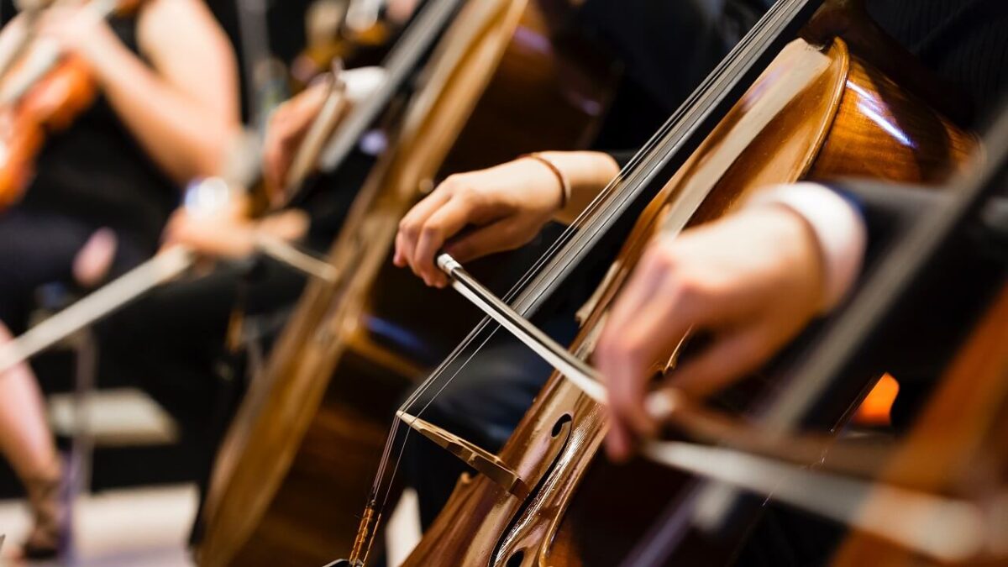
**Question:** How far is the white shirt cuff at (826,231) from where the picture was taken?
1) 344.9 cm 2) 641.5 cm 3) 99.7 cm 4) 185.4 cm
**Answer:** 3

